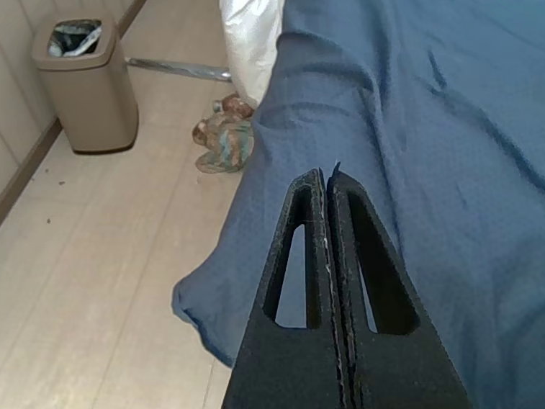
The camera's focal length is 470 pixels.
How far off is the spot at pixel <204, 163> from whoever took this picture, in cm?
Looks like 118.1 cm.
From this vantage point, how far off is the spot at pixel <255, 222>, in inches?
Its depth is about 16.4 in.
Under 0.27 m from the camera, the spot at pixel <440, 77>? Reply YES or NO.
NO
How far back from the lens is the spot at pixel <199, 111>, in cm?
129.1 cm from the camera.
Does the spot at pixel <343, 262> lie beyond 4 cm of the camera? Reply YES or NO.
YES
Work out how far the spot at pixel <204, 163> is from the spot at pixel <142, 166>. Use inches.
Around 6.0 in.
